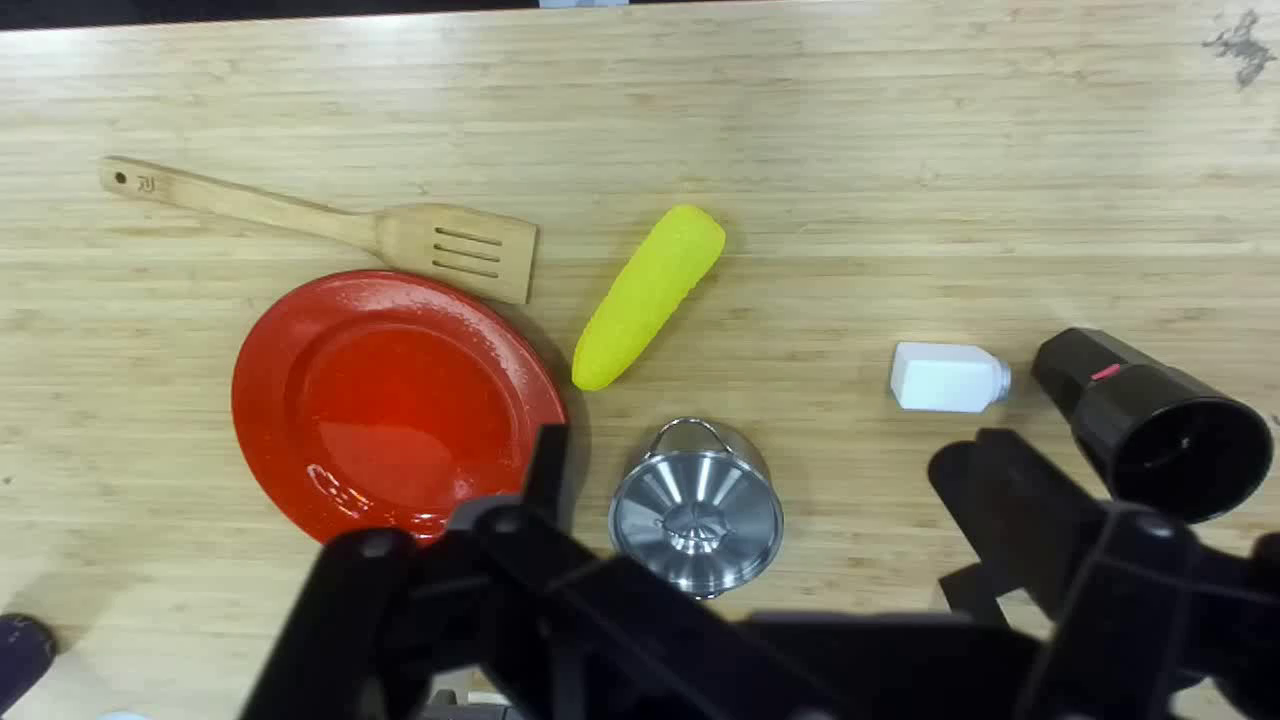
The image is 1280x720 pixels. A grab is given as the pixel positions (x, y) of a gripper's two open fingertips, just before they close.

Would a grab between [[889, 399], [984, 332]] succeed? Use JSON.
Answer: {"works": false, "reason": "blocked"}

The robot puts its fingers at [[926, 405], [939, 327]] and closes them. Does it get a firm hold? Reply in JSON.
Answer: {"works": true}

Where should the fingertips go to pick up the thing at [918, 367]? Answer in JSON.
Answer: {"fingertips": [[919, 419], [949, 311]]}

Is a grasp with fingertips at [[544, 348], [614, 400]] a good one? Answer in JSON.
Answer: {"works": false, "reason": "off_balance"}

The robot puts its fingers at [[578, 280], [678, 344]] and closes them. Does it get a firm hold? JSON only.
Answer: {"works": true}

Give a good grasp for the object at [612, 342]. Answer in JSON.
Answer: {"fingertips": [[602, 269], [677, 322]]}

